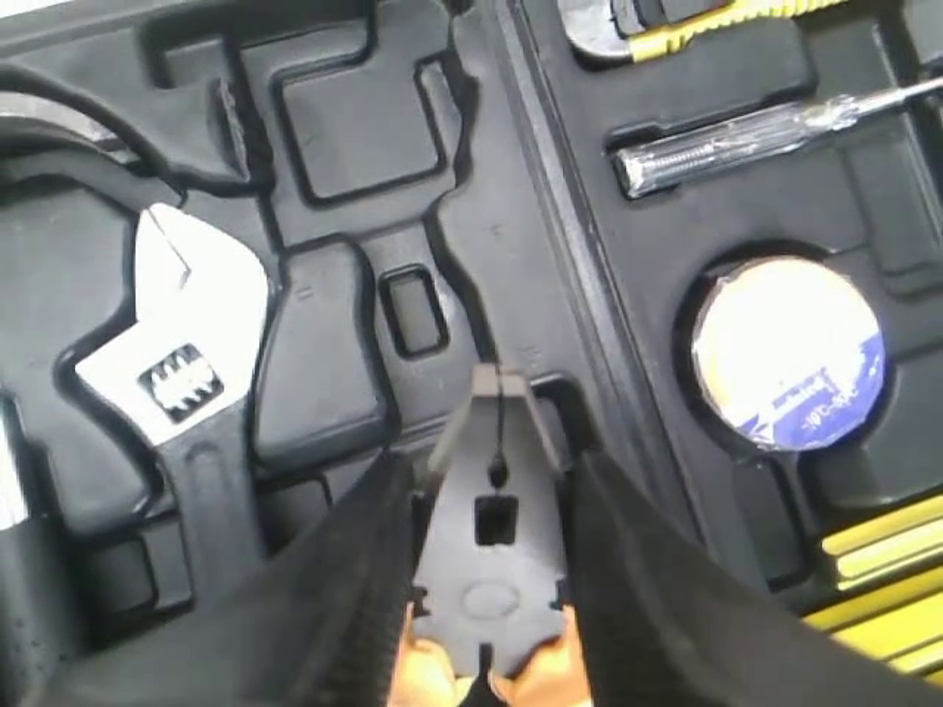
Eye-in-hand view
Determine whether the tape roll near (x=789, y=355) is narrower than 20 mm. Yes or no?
No
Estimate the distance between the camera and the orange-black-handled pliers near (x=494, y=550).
109 mm
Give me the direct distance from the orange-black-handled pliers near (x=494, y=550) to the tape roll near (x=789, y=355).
120 mm
